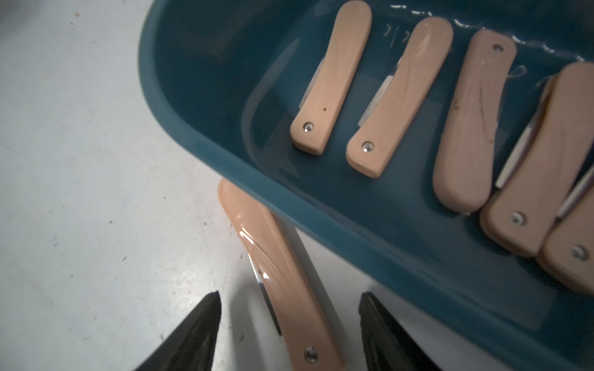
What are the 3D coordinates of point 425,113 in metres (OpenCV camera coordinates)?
(0.077, -0.038, 0.118)

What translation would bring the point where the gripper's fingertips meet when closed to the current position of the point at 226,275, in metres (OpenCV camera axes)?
(-0.033, -0.007, 0.013)

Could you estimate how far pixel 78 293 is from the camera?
11.5 cm

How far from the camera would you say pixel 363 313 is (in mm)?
89

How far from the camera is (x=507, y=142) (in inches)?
4.16

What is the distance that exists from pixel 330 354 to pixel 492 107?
0.133 meters

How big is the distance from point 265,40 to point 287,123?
47 millimetres

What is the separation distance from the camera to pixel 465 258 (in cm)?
9.5

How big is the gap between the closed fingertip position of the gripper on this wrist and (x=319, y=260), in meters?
0.023

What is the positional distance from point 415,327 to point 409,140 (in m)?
0.085

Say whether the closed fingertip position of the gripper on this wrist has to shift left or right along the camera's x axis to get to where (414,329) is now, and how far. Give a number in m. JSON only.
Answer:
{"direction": "right", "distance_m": 0.054}

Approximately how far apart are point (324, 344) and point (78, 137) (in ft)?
0.651

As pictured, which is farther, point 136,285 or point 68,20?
point 68,20

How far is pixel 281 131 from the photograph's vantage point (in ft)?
0.410

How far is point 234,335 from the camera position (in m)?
0.099

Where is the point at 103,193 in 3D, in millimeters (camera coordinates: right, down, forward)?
(-117, 5, 131)

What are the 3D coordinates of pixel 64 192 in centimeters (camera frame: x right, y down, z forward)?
(-14.6, 0.4, 13.5)

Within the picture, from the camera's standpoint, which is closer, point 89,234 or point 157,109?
point 157,109

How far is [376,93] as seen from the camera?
4.90 inches

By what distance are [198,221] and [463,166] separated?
13.7 centimetres

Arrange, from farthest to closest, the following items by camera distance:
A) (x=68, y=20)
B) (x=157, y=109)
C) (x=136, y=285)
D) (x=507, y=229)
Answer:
(x=68, y=20), (x=136, y=285), (x=507, y=229), (x=157, y=109)

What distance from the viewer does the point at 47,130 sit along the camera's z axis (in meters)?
0.151

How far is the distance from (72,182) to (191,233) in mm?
93

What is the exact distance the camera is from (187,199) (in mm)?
123

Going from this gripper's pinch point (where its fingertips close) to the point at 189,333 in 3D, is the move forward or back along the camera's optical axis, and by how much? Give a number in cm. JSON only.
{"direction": "back", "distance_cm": 2.5}

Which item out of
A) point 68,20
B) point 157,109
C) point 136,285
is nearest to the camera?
point 157,109
